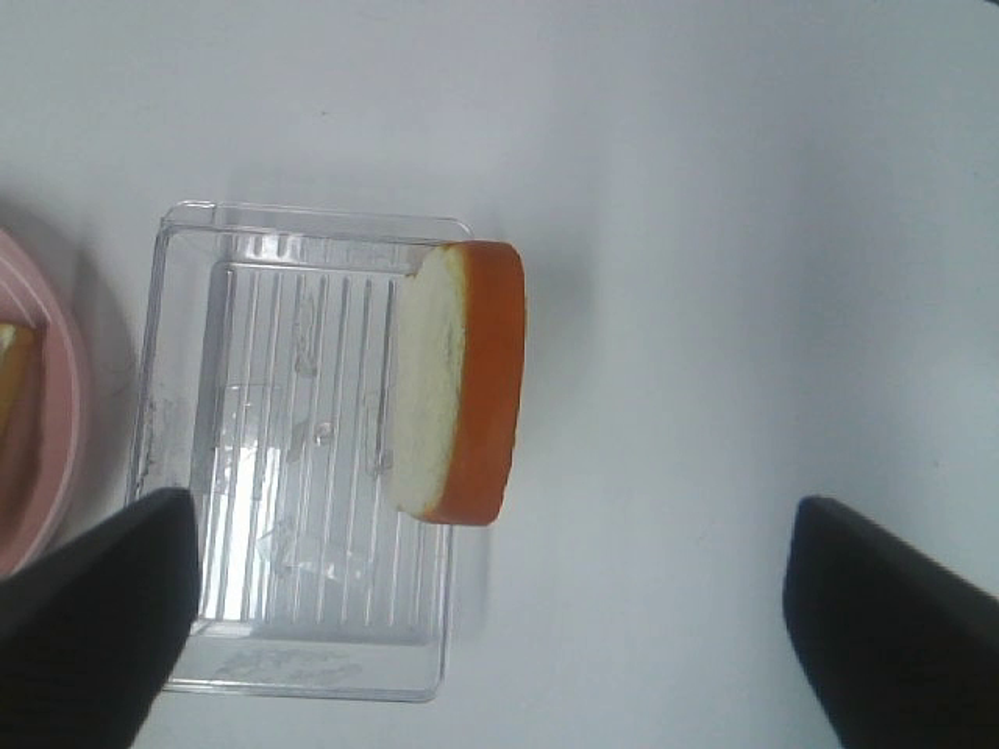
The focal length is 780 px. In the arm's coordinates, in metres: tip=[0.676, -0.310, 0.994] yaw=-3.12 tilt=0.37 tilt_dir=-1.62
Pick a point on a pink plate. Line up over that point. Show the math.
Pink plate: at (42, 445)
Where the gripper would land: (480, 448)
Error right in the picture ≈ -0.194 m
Error up in the picture ≈ -0.015 m
Picture right, in the arm's axes = (cos(yaw), sin(yaw)) = (cos(-3.12), sin(-3.12)) = (-1.000, -0.022)
Picture up, in the arm's axes = (-sin(yaw), cos(yaw)) = (0.022, -1.000)
Move = error right × picture right + error up × picture up = -0.194 × (-1.000, -0.022) + (-0.015) × (0.022, -1.000) = (0.194, 0.019) m
New position = tip + move = (0.676, -0.310) + (0.194, 0.019) = (0.870, -0.291) m
Distance to move = √(0.194² + 0.019²) = 0.195 m
Lined up before the move (within 0.02 m)? 0.195 ≥ 0.02, so no
